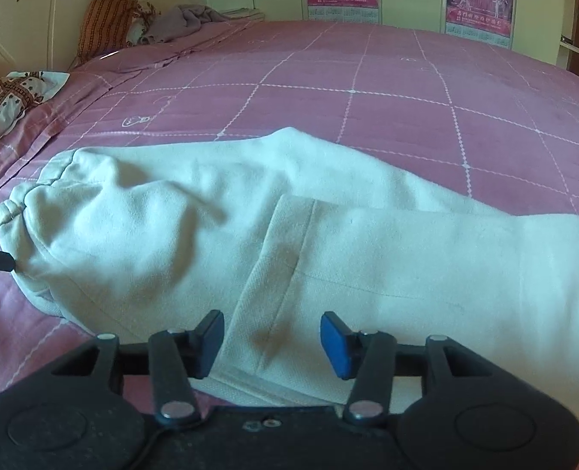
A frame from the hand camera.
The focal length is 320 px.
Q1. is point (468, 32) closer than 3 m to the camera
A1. Yes

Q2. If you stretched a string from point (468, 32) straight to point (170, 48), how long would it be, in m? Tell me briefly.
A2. Approximately 1.492 m.

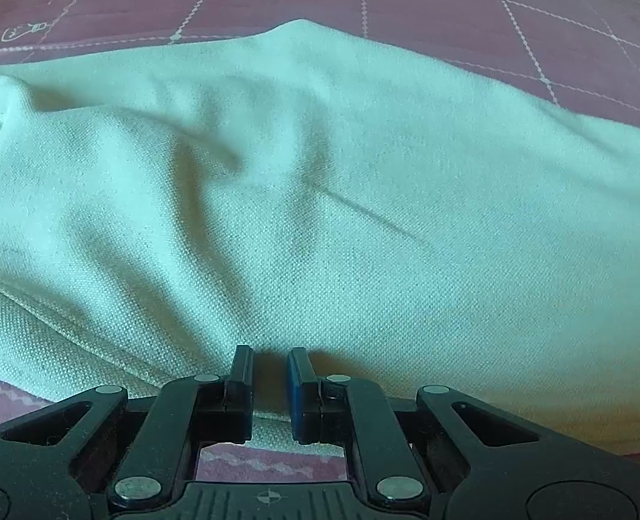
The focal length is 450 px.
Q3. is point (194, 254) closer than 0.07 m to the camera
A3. No

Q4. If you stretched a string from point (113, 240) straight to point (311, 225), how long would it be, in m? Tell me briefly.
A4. Approximately 0.084 m.

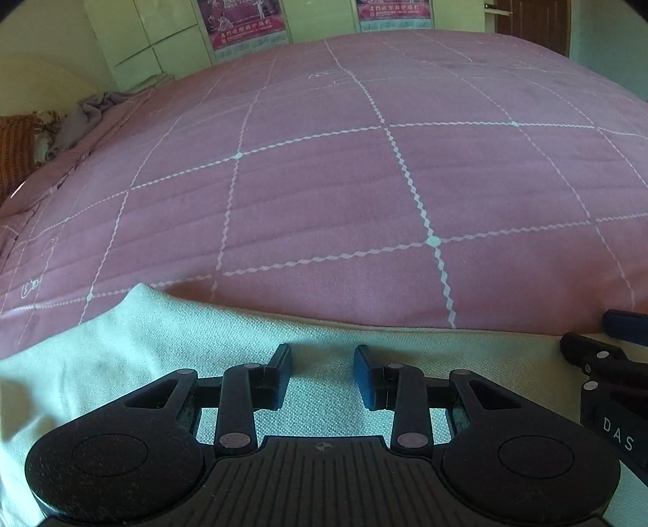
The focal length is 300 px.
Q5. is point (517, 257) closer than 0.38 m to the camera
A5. Yes

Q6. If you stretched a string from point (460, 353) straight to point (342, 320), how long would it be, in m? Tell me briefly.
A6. Approximately 0.066 m.

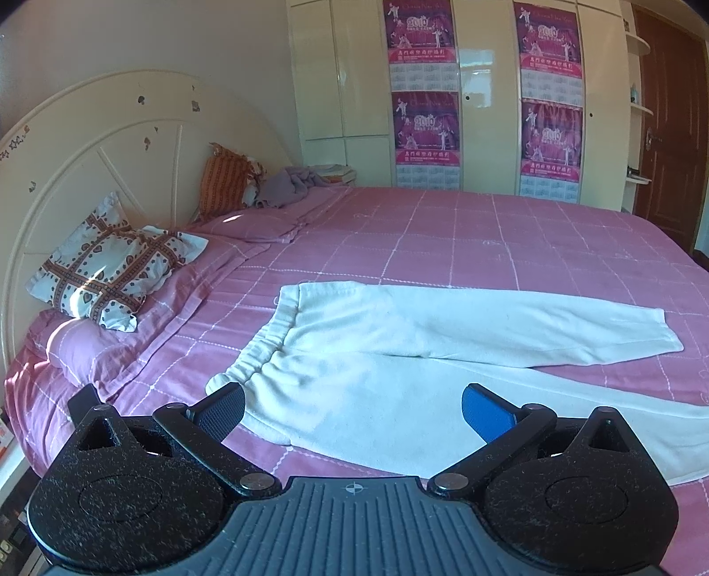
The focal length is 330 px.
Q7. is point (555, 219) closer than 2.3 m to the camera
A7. Yes

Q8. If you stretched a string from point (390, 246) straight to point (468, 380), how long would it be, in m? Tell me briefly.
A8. Approximately 0.487 m.

